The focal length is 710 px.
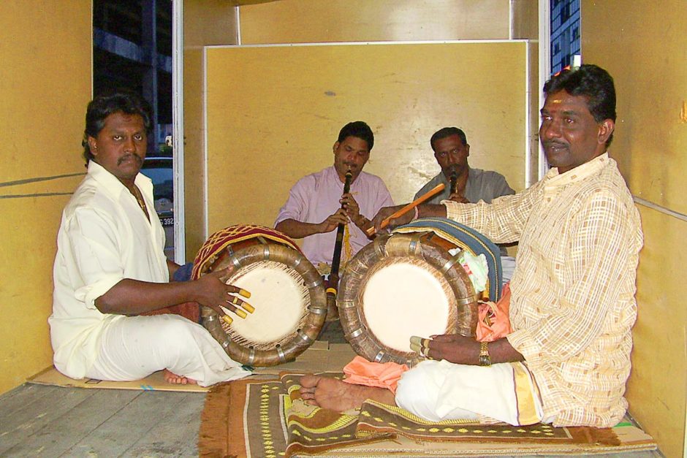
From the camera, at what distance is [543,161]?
5.43m

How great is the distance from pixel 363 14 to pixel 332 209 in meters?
2.43

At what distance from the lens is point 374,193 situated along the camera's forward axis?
203 inches

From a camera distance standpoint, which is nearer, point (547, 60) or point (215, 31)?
point (547, 60)

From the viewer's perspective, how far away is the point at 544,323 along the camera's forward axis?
2494 mm

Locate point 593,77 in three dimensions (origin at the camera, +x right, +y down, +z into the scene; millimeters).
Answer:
(910, -554, 2580)

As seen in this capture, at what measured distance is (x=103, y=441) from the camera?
8.72 feet

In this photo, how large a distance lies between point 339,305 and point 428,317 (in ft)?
1.30

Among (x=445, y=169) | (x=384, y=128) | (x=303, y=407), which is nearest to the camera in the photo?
(x=303, y=407)

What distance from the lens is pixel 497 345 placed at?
8.40 feet

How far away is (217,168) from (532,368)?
13.8 feet

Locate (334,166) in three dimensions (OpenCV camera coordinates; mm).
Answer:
(-67, -463, 5207)

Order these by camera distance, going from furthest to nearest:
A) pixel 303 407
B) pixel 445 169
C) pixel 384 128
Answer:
1. pixel 384 128
2. pixel 445 169
3. pixel 303 407

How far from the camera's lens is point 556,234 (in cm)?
258

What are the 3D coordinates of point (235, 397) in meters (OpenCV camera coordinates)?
(-0.47, 0.74, 3.11)

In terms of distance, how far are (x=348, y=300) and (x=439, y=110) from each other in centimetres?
330

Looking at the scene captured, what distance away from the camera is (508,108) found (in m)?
5.91

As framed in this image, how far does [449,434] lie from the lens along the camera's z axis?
8.64 ft

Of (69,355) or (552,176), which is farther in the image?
(69,355)

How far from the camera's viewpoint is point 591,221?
2.43 metres

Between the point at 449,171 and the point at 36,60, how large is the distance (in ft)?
9.15

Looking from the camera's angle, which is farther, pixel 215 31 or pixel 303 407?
pixel 215 31

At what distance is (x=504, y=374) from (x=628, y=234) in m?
0.66
